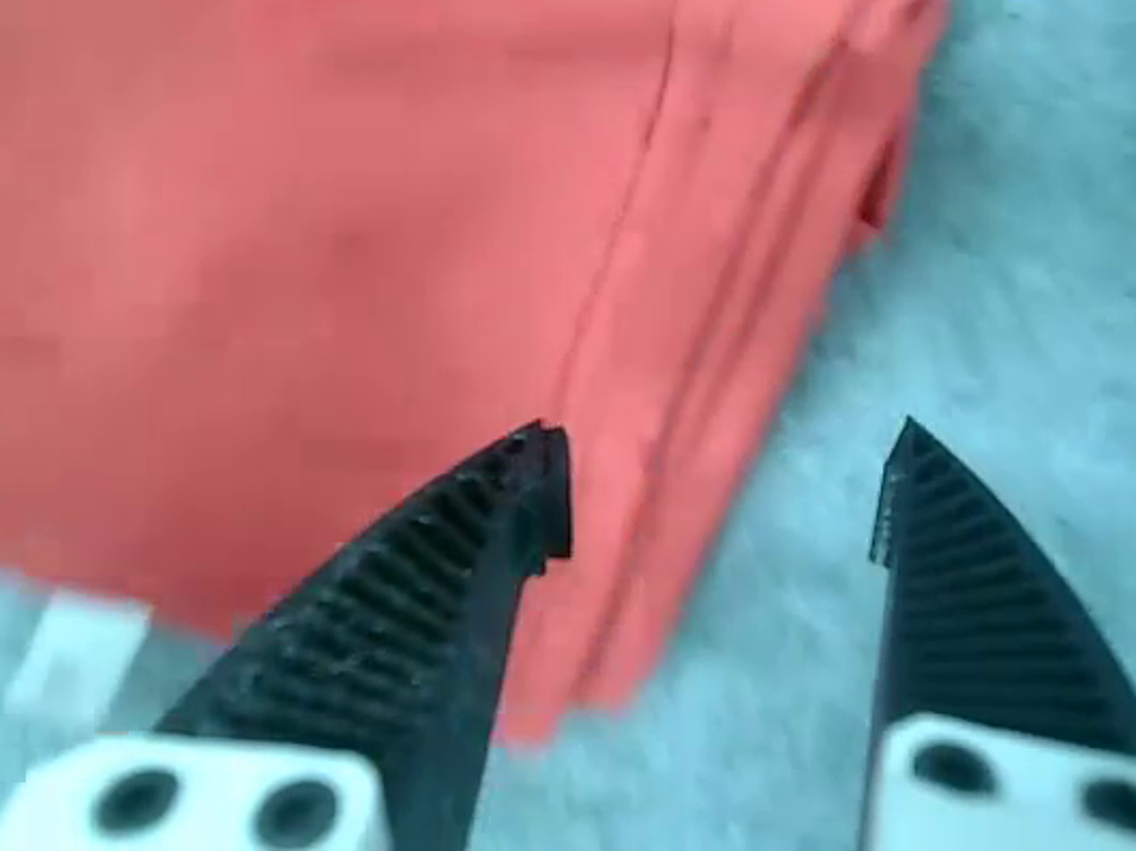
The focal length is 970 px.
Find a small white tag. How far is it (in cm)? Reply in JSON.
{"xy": [88, 637], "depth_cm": 19.6}
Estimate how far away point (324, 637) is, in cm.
9.2
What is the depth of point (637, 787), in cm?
19.2
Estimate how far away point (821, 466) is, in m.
0.17
